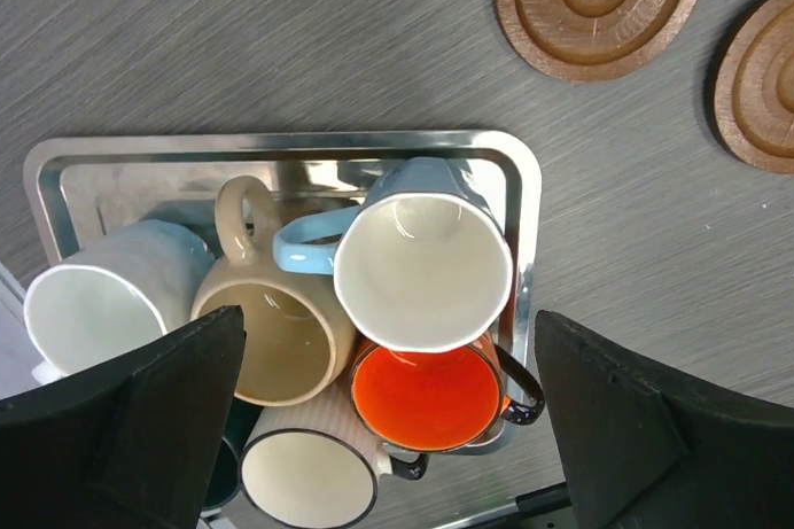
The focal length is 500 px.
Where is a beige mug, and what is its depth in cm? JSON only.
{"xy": [300, 327], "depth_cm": 31.7}
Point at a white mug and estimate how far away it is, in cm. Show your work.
Location: (316, 459)
Opposite edges: (261, 417), (372, 506)
Size in the image = √((372 - 261)² + (506 - 417)²) = 142 px
True size ≈ 8.9 cm
Distance from the camera = focal length · true size / size in the image = 500 · 8.9 / 142 = 31.3 cm
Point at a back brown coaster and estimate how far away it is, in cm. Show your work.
Location: (586, 26)
Opposite edges: (504, 29), (679, 29)
Size in the image = 679 - 504 = 175 px
True size ≈ 9.6 cm
Distance from the camera = focal length · true size / size in the image = 500 · 9.6 / 175 = 27.4 cm
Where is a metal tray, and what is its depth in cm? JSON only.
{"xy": [103, 181], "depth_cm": 34.5}
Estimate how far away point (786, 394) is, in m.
0.37
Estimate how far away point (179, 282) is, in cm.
30.3
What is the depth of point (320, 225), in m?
0.25
